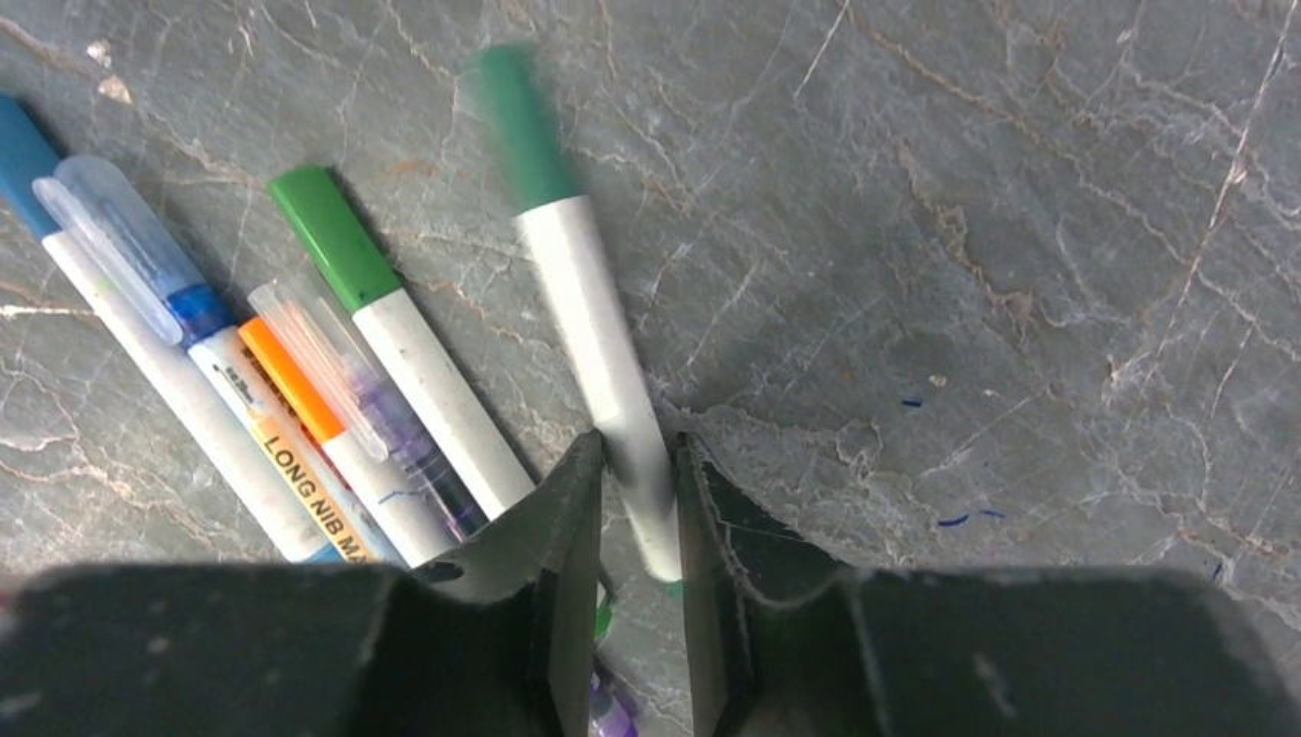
The blue cap seen at (29, 160) has a depth from the camera of 135 mm.
The photo places the green cap seen at (359, 275) at a depth of 136 mm.
The segment joining the blue cap seen at (29, 160) and the slim white plastic pen barrel seen at (557, 226) has a length of 109 mm.
Relative to the camera, the slim white plastic pen barrel seen at (557, 226) sits at a depth of 137 mm.
From the image, the width of the green cap seen at (359, 275) is estimated at 12 mm.
